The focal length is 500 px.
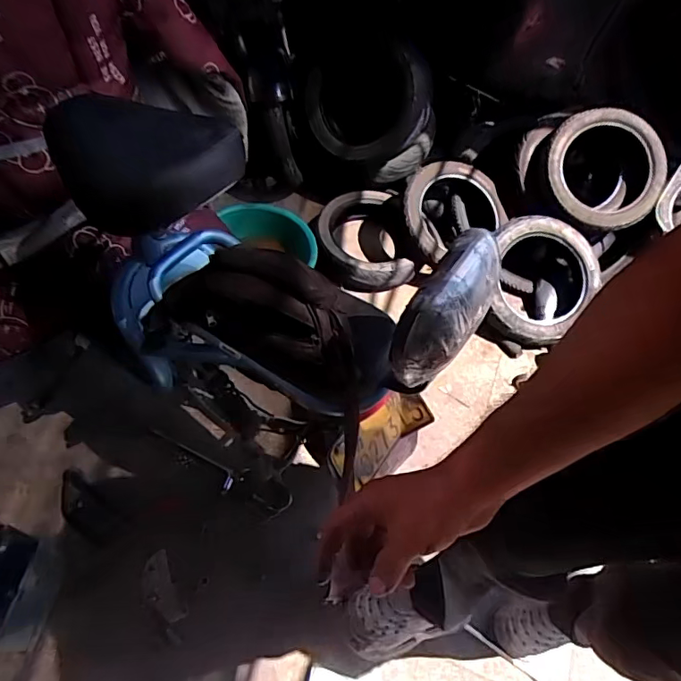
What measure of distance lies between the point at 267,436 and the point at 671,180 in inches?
54.72

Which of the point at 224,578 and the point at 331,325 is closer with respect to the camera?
the point at 331,325

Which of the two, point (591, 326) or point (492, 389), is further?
point (492, 389)

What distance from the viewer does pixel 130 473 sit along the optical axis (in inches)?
45.36

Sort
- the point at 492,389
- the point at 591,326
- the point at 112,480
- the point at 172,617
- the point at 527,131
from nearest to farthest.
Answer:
the point at 591,326, the point at 172,617, the point at 112,480, the point at 492,389, the point at 527,131

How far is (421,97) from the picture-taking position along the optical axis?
148.4 cm

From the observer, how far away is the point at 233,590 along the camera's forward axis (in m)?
1.053

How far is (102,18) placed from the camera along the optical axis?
2.703 feet

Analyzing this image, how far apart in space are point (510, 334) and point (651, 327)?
1093mm

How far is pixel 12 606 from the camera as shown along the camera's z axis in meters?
0.863

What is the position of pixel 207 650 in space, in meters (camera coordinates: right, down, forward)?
(-0.262, 0.611, 0.985)

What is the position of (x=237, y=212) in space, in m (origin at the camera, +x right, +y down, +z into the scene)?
(-0.302, -0.375, 1.457)

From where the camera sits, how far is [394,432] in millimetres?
817

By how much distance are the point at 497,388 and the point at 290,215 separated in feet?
2.535

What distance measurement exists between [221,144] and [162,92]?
0.524 m

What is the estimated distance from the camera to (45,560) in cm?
93.7

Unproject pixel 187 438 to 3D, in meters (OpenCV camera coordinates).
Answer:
(-0.370, 0.236, 1.204)

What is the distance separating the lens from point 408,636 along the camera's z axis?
88.9cm

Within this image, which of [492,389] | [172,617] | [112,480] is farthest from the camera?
[492,389]

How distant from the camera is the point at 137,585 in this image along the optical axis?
40.41 inches

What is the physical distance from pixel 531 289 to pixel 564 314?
136 mm

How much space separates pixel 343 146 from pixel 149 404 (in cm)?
95.8

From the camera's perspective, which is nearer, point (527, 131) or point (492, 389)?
point (492, 389)
